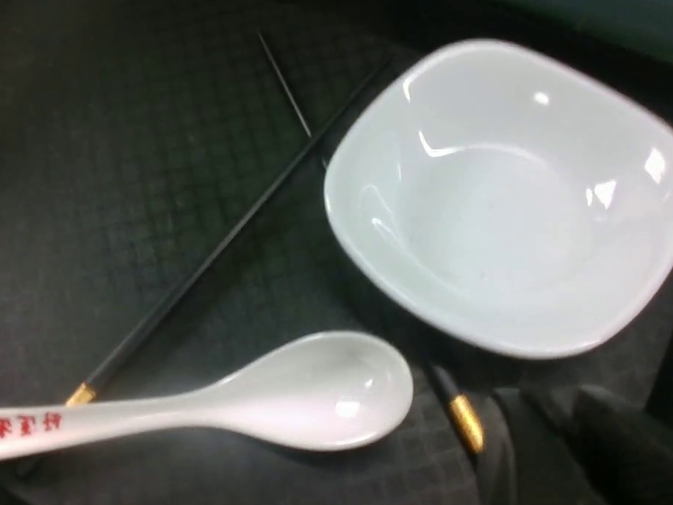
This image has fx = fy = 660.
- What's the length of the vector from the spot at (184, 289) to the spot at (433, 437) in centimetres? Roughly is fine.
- 12 cm
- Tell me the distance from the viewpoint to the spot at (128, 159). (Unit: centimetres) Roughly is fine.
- 31 cm
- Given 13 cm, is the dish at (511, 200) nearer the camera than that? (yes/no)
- no
